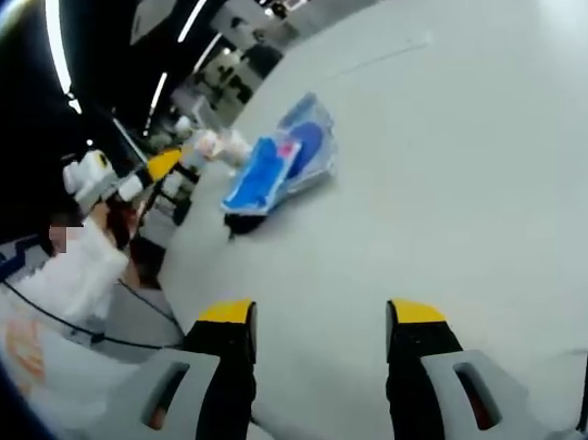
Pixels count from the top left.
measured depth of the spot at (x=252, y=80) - 143.0 inches
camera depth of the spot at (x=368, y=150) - 9.4 inches
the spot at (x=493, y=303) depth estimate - 3.8 inches
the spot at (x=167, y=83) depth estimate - 146.4 inches
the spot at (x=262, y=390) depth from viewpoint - 7.4 inches
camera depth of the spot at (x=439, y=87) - 7.7 inches
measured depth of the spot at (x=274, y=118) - 19.9 inches
